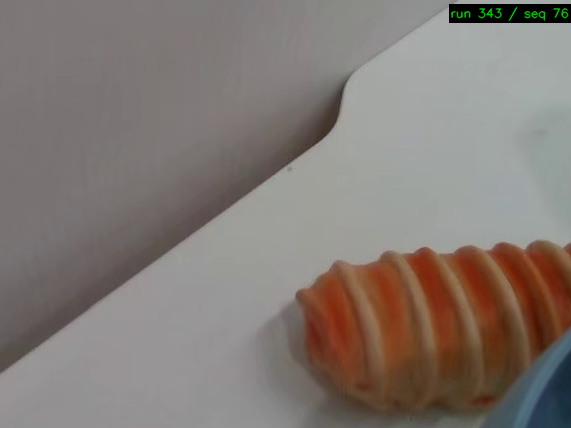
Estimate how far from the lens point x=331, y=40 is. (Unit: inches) 16.1 inches
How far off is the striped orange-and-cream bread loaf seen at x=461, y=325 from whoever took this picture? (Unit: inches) 11.6 inches
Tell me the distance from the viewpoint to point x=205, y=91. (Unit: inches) 13.7 inches
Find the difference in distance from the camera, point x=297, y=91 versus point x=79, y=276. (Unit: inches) 2.2 inches
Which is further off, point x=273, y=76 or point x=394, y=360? point x=273, y=76
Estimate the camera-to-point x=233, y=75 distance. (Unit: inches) 14.1 inches
